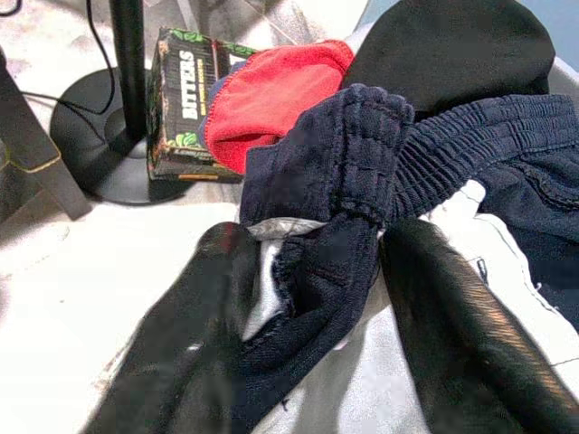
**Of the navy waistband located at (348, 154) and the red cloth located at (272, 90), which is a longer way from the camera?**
the red cloth

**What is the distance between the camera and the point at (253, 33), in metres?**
0.909 m

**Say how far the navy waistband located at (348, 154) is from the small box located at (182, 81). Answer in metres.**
0.608 m

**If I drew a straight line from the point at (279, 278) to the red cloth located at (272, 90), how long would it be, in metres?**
0.125 m

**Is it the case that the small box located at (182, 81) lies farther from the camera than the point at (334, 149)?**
yes

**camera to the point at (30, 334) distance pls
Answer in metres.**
0.601 m

